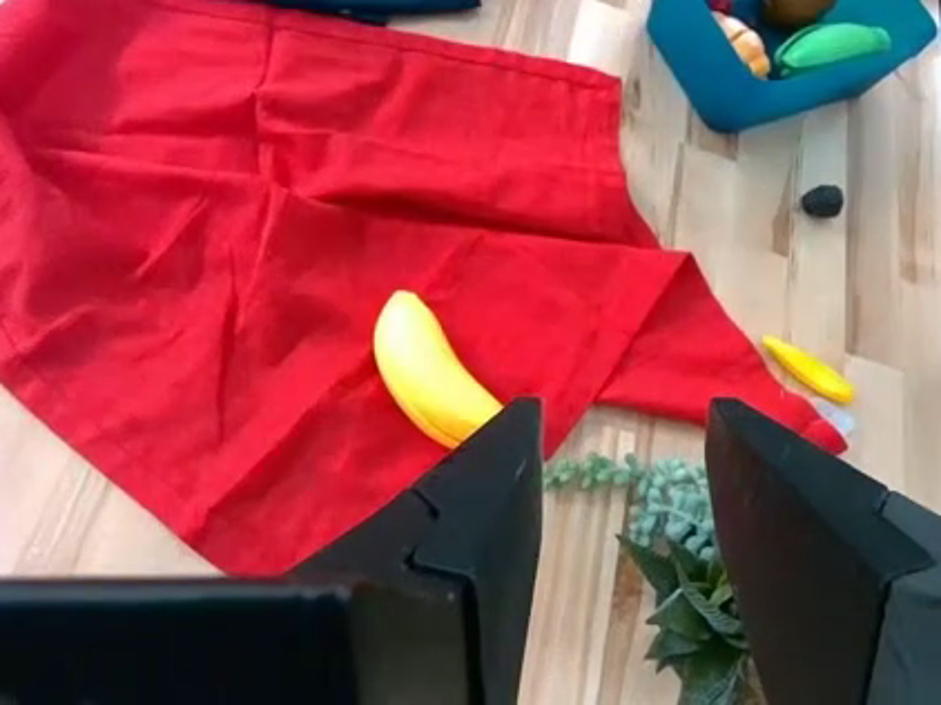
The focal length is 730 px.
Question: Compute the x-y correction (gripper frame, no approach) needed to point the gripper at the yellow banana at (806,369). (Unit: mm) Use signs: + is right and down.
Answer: [132, 128]

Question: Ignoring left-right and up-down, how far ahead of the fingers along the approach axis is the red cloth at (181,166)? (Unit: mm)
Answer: 291

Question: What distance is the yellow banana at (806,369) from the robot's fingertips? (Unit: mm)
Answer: 356

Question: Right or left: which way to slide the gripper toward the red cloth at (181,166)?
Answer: left

